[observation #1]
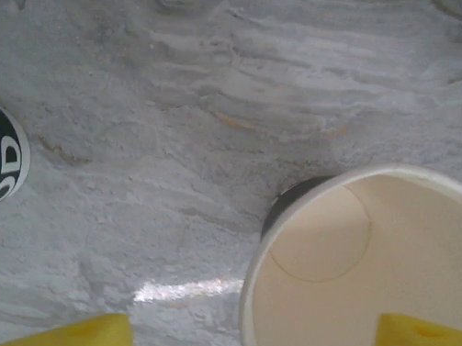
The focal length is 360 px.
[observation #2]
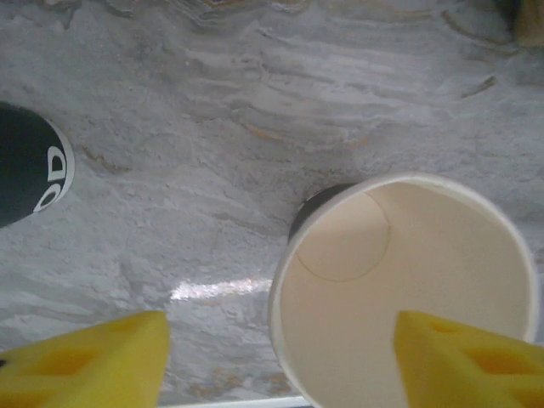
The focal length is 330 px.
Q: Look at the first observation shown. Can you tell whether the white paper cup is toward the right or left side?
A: Right.
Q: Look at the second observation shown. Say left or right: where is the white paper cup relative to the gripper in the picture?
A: Right.
